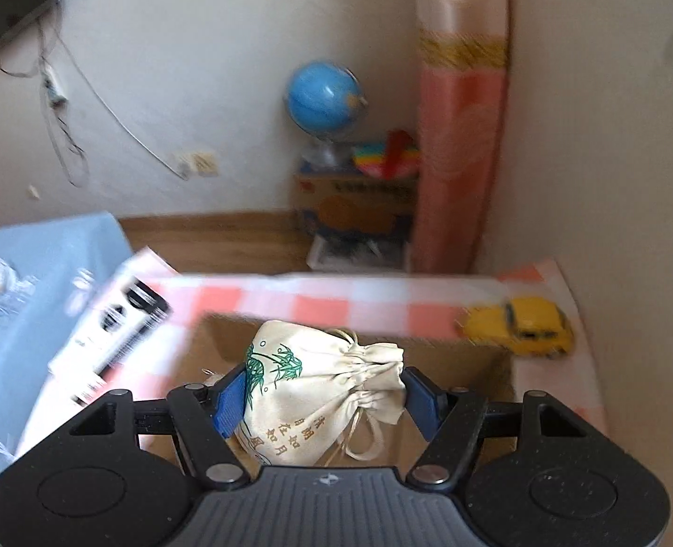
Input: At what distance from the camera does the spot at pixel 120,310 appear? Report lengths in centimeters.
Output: 33.2
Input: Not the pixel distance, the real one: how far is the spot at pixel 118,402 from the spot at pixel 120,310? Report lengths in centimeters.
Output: 31.6
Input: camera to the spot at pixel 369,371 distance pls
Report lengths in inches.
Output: 5.0
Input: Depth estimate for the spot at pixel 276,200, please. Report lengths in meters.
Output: 1.248
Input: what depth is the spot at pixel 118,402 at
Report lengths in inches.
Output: 2.9
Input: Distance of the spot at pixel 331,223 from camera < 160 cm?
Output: yes
